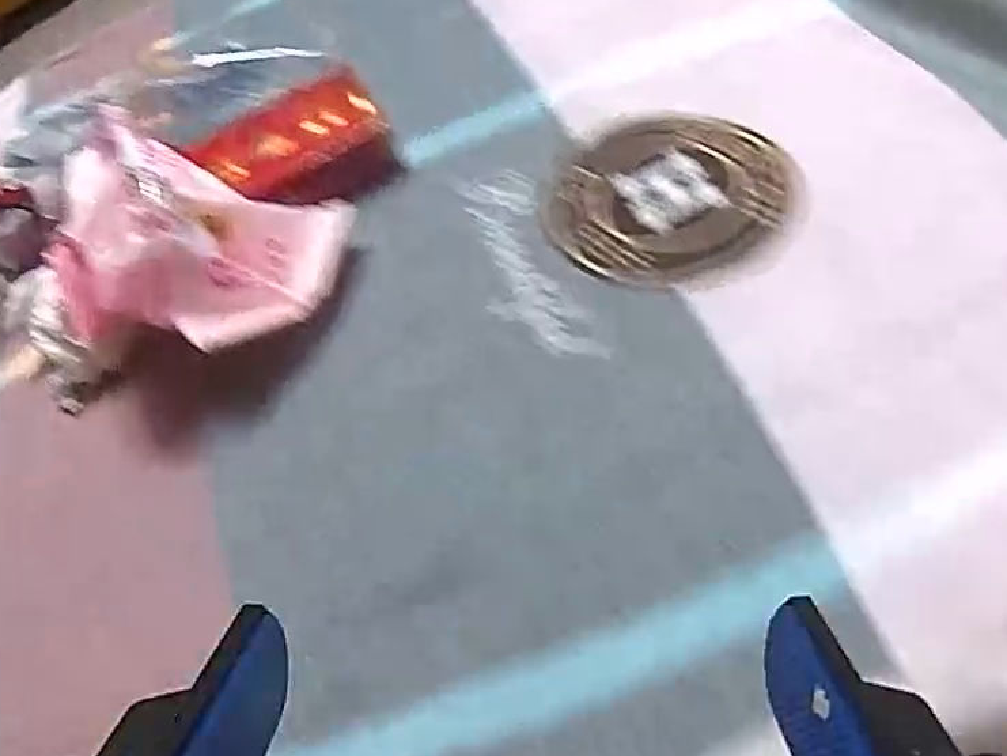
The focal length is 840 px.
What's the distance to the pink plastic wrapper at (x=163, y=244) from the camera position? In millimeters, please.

234 mm.

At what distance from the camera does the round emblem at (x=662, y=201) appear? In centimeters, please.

26.8 cm.

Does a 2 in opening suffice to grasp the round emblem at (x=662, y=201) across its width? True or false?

False.

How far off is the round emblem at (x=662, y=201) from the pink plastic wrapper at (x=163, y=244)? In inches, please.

6.3 in.

